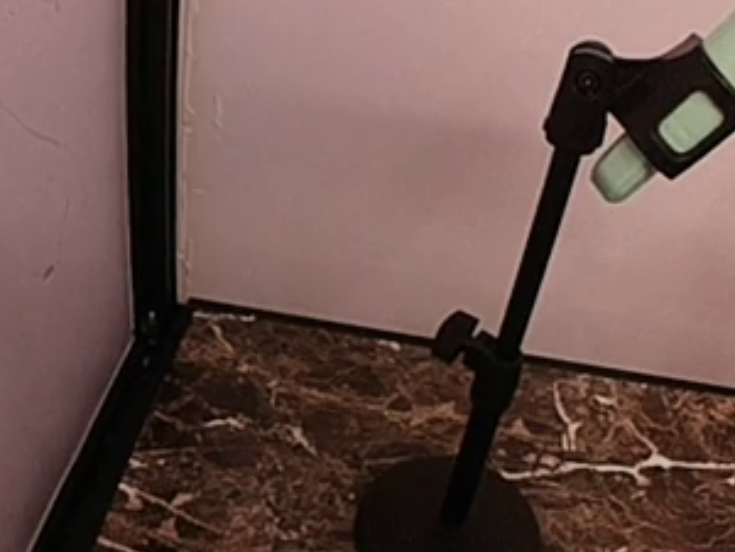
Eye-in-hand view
As far as I can tell, the spot at pixel <285, 374> is 0.593 metres from the camera.
The camera sees the spot at pixel <550, 361> at a depth of 0.667 metres.
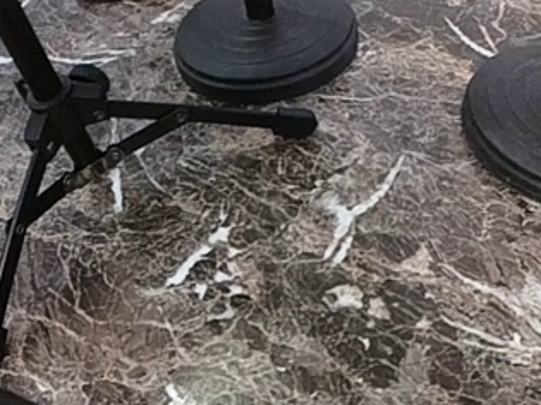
As far as I can tell, the spot at pixel <495, 172> is 0.271 metres from the camera.
The camera sees the spot at pixel <468, 119> at a depth of 0.285 metres.
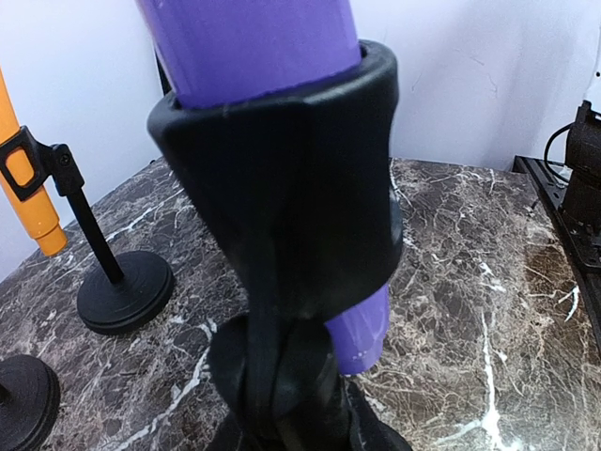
As far as I can tell, the spot at pixel <32, 323> is 0.270 metres from the camera.
The camera sees the spot at pixel <506, 108> at a depth of 0.453 metres.
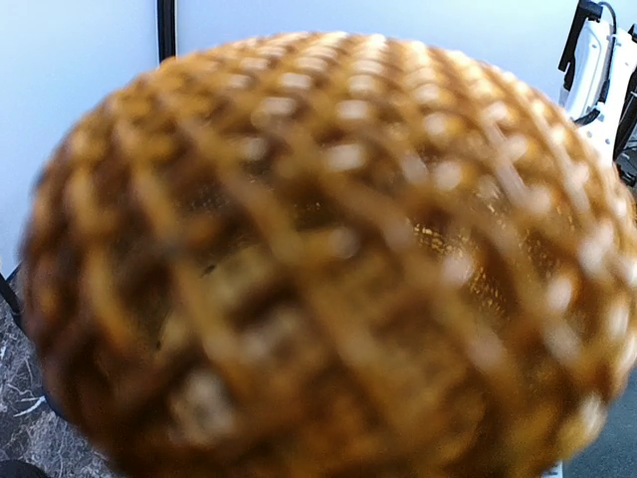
As far as I can tell, the spot at pixel <33, 114> is 0.391 metres from the camera.
The camera sees the spot at pixel <112, 74> at a depth of 0.539 metres.
